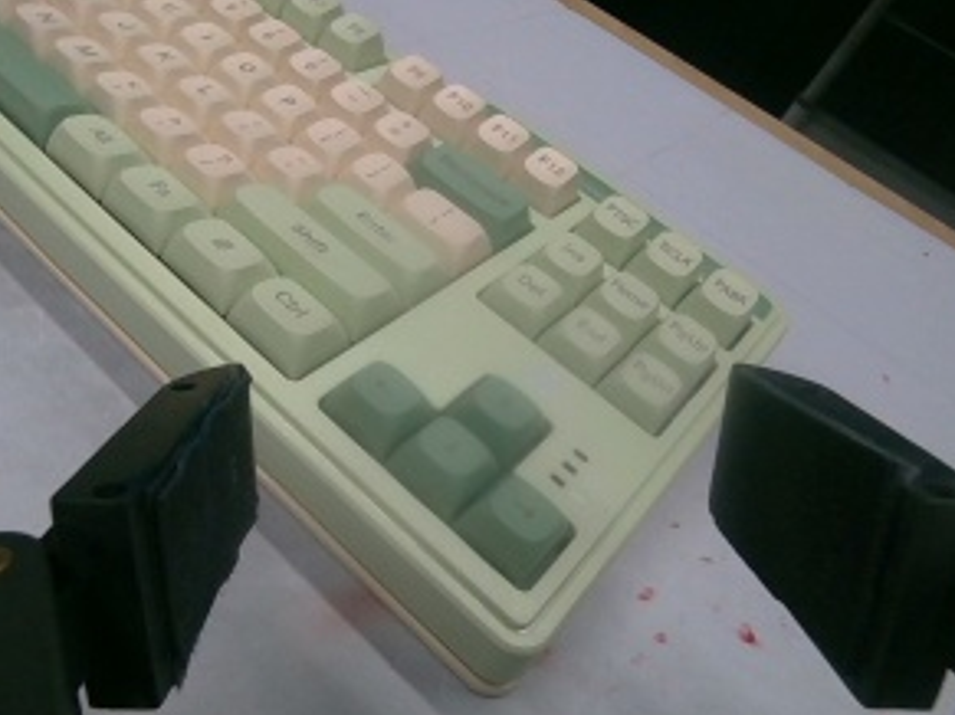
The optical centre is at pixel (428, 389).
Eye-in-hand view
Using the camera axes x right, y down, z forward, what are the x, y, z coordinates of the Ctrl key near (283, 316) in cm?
(-3.1, -1.6, 15.6)
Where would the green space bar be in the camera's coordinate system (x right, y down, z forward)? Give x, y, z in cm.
(-10.4, -7.7, 18.1)
